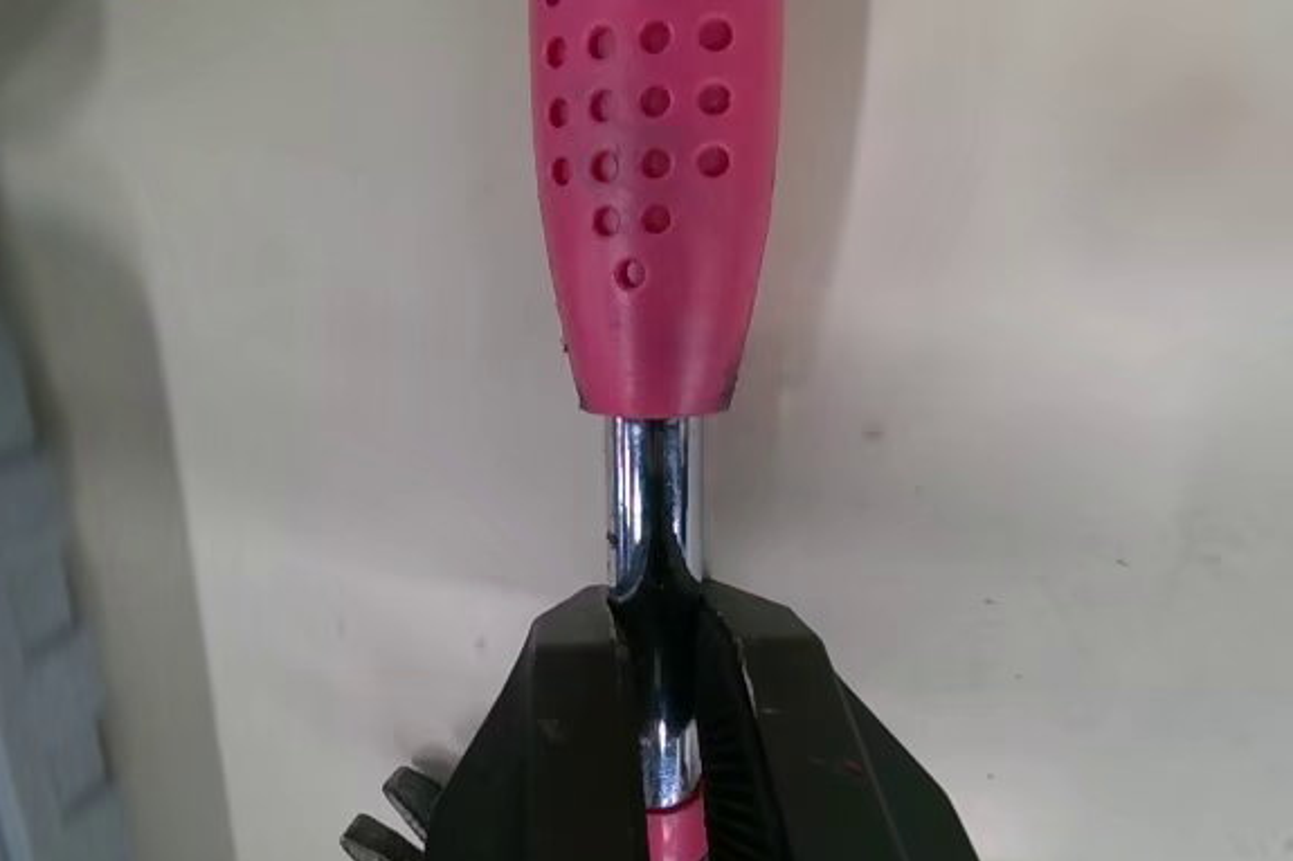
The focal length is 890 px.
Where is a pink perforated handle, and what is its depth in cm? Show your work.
Pixel: (655, 91)
Endpoints: (543, 209), (770, 209)
Size in pixels = 770 - 543 = 227 px
Actual size ≈ 2.0 cm
Distance from the camera = focal length × actual size / size in pixels = 890 × 2.0 / 227 = 7.8 cm
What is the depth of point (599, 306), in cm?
7.9
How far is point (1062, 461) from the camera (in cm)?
9.1
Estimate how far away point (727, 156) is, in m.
0.074
